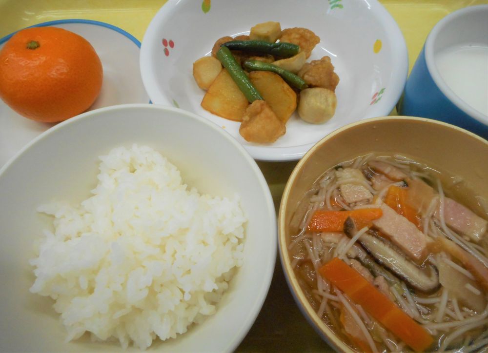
**Question:** Kindly provide the distance between the glossy potato piece at x=225, y=98 and the carrot stick at x=340, y=218. [centimeters] Number only.
**Answer:** 10.8

**Question:** camera to the deep fried food at x=261, y=124 distance pls
[centimeters] Number only.
**Answer:** 22.3

**Question:** Which is closer: the glossy potato piece at x=225, y=98, the bacon slice at x=402, y=233?
**Answer:** bacon slice

**Question:** Does the camera see the spot at x=132, y=67 from a shorter distance than the spot at x=279, y=234? Write 1 for yes and 0 for no.
**Answer:** 0

